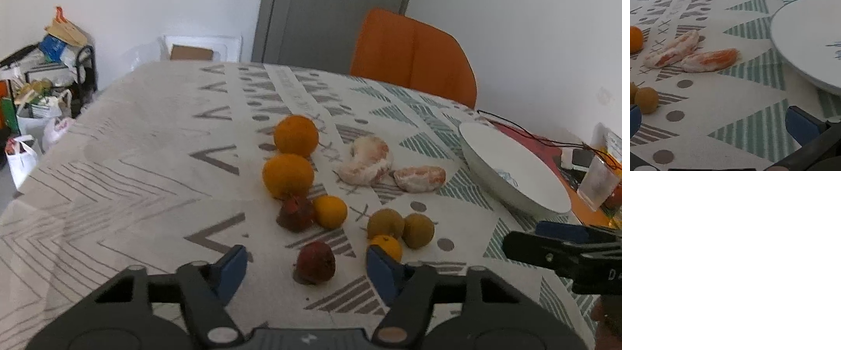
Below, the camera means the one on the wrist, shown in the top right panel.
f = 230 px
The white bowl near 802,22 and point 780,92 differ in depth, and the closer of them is point 780,92.
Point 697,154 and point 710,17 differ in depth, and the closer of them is point 697,154.
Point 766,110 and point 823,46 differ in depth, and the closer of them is point 766,110.
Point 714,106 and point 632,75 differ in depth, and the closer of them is point 714,106.
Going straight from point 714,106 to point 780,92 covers 6.8 cm.
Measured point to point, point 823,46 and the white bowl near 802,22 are 4.3 cm apart.
